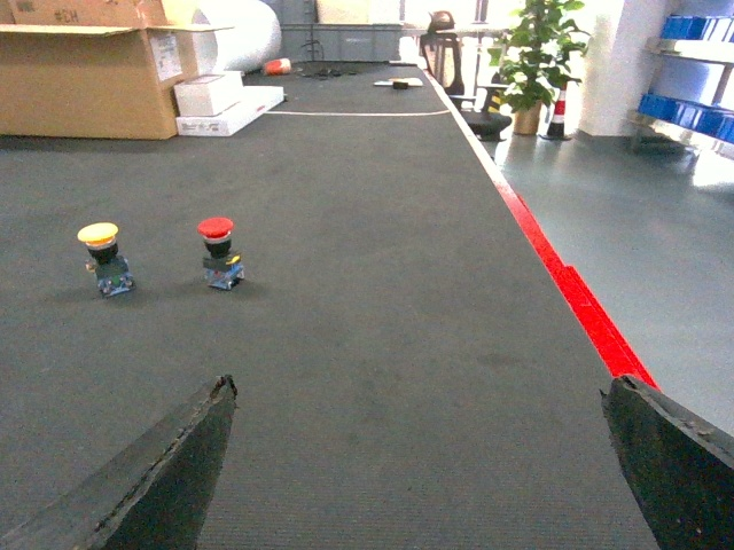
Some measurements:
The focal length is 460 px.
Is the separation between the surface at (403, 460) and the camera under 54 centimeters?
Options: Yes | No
Yes
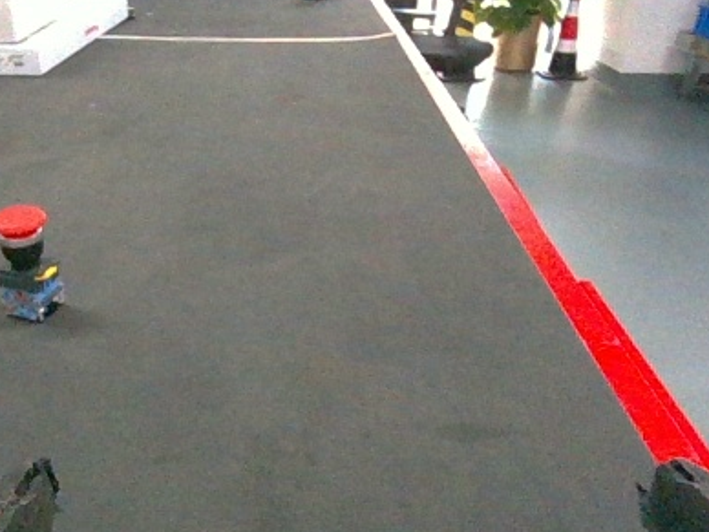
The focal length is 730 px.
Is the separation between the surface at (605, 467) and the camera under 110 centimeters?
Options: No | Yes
Yes
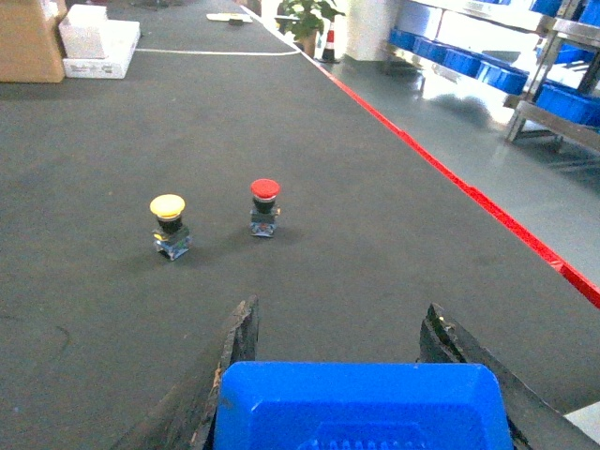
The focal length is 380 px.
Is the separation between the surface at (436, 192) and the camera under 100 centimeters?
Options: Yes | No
Yes
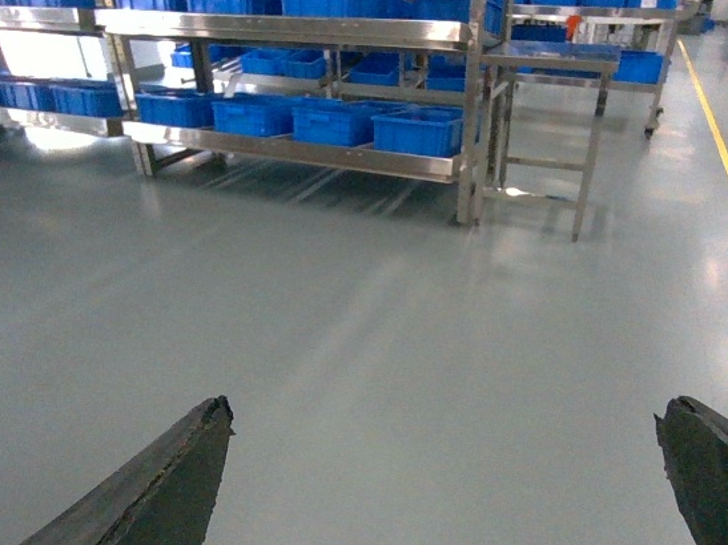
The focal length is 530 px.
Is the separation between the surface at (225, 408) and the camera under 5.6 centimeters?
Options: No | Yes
No
